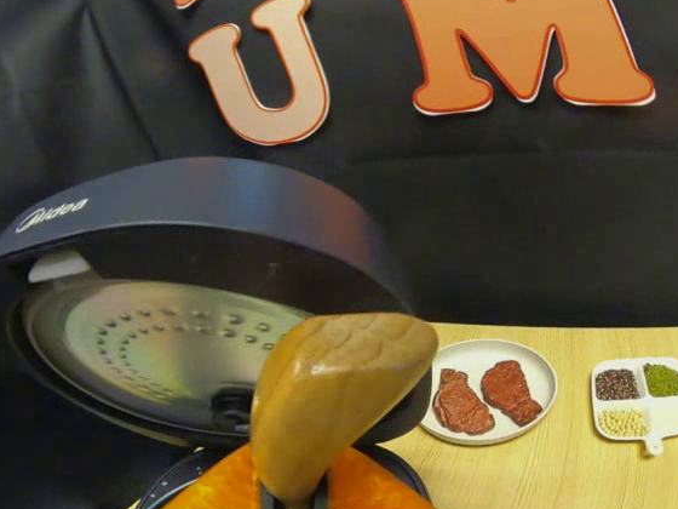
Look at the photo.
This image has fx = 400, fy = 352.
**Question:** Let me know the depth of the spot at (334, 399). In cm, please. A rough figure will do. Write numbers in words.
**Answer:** eight centimetres

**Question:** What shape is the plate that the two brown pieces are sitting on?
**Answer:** Round

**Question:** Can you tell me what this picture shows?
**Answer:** An open Midea cooker stands in front of a black cloth with big orange letters, with a wooden-looking object and orange gripper fingers in the foreground and plates of food on a light wood surface to the right.

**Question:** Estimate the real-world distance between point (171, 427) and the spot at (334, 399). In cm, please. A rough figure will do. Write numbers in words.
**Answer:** twenty-two centimetres

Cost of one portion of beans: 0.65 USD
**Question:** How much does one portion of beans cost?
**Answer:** One portion of beans costs 0.65 USD.

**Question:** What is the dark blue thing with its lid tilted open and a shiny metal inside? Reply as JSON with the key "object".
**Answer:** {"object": "rice cooker"}

